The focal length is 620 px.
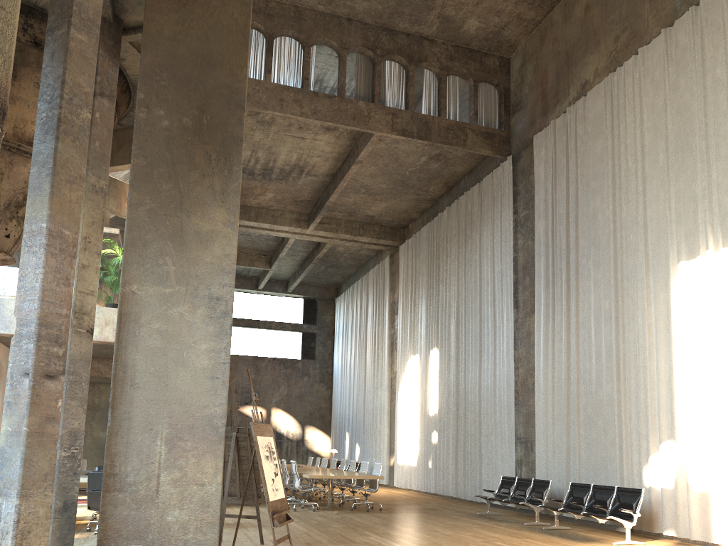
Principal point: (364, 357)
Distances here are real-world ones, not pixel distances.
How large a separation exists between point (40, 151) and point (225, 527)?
647 centimetres

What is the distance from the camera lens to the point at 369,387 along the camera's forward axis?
2494cm

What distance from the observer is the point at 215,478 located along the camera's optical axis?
6.10 metres

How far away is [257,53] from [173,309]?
34.9 ft

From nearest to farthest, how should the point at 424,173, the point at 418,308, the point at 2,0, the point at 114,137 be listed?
the point at 2,0 < the point at 114,137 < the point at 424,173 < the point at 418,308

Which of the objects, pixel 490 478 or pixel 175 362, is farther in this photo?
pixel 490 478

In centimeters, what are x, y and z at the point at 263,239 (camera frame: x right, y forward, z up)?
(-396, 2462, 463)

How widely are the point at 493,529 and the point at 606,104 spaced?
332 inches

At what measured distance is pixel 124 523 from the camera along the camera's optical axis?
5.80 m

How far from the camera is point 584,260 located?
12.6m

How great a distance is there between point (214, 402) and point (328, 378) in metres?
24.9

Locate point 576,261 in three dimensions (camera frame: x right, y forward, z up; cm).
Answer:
(434, 1273, 196)

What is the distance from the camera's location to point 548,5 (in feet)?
47.3

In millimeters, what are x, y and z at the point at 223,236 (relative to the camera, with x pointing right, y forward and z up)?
(-1448, 6441, 1249)

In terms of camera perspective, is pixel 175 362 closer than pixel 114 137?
Yes

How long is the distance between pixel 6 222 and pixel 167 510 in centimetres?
469

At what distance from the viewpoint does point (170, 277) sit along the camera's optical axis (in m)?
6.22

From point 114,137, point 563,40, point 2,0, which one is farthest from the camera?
point 563,40

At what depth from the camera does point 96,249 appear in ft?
23.7

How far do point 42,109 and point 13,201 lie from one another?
3020 mm

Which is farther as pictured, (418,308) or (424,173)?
(418,308)

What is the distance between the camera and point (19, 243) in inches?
330

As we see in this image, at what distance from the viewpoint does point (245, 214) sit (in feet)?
69.3
